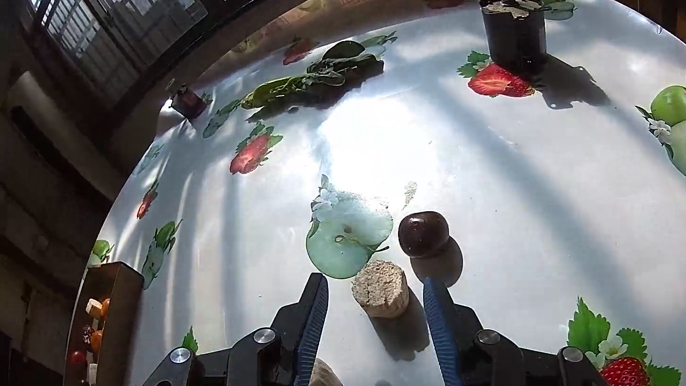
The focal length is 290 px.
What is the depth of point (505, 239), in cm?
14.2
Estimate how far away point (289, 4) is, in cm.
90.5
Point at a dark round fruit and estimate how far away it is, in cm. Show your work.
Position in the image: (423, 232)
Opposite edges: (398, 238), (448, 229)
Size in the image = √((448 − 398)² + (238 − 229)²) = 51 px
True size ≈ 2.6 cm
Distance = focal length × true size / size in the image = 290 × 2.6 / 51 = 14.8 cm
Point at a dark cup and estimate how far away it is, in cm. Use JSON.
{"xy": [515, 39], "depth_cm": 19.3}
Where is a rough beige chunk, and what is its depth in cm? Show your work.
Position in the image: (378, 287)
Opposite edges: (352, 289), (408, 289)
Size in the image = 408 − 352 = 56 px
True size ≈ 2.7 cm
Distance = focal length × true size / size in the image = 290 × 2.7 / 56 = 14.0 cm
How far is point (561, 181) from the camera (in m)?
0.146
